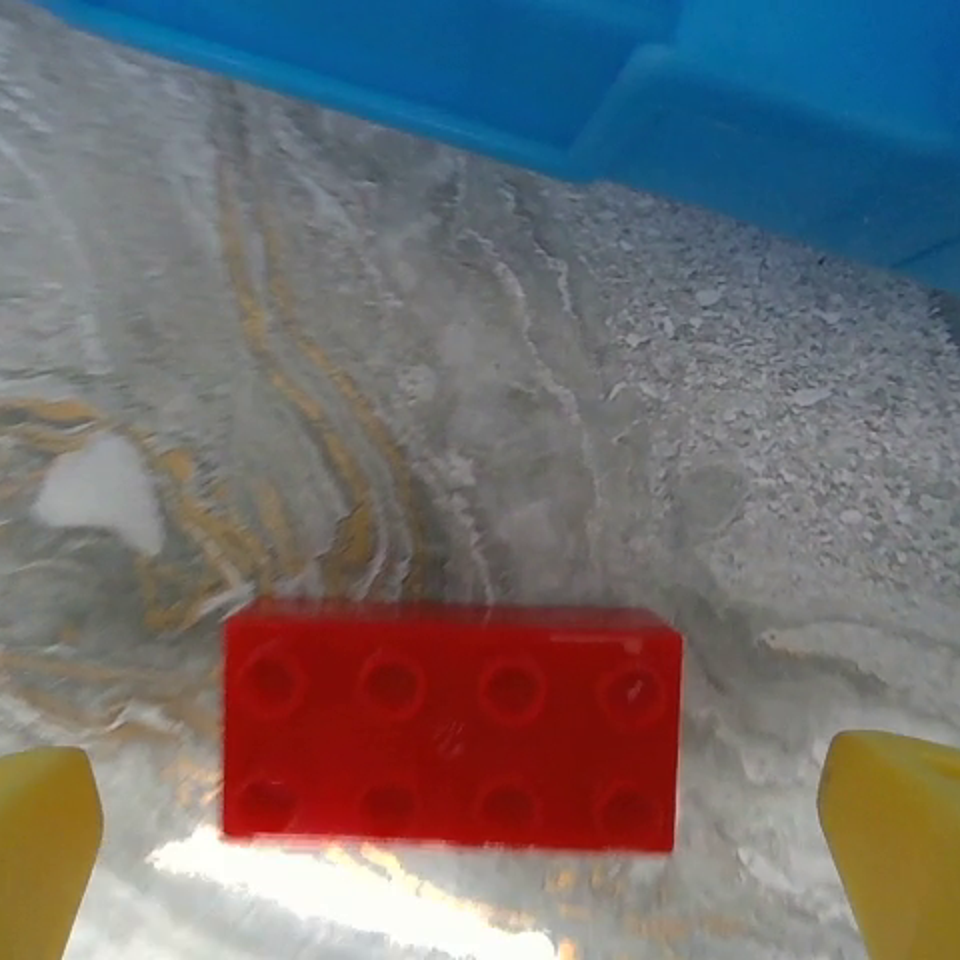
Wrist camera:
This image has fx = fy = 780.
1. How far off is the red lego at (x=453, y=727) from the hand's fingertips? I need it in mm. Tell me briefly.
The separation between the fingertips and the red lego at (x=453, y=727) measures 13 mm.
